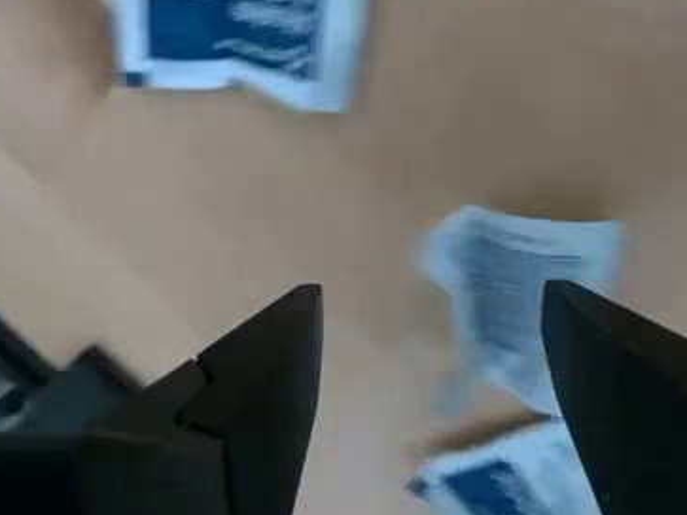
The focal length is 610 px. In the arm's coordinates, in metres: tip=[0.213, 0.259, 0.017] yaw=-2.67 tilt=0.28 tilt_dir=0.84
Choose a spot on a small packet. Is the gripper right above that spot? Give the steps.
Small packet: pixel (521, 290)
Going straight down, the gripper lands at: (446, 252)
Gap right in the image ≈ 0.016 m
Gap up in the image ≈ -0.006 m
Image right, in the arm's axes = (cos(yaw), sin(yaw)) = (cos(-2.67), sin(-2.67)) = (-0.891, -0.454)
Image up, in the arm's axes = (-sin(yaw), cos(yaw)) = (0.454, -0.891)
Move = gap right × image right + gap up × image up = 0.016 × (-0.891, -0.454) + (-0.006) × (0.454, -0.891) = (-0.017, -0.002) m
New position = tip + move = (0.213, 0.259) + (-0.017, -0.002) = (0.196, 0.257) m
Distance to move = √((-0.017)² + (-0.002)²) = 0.017 m
Lined up (within 0.02 m)? 0.017 < 0.02, so yes
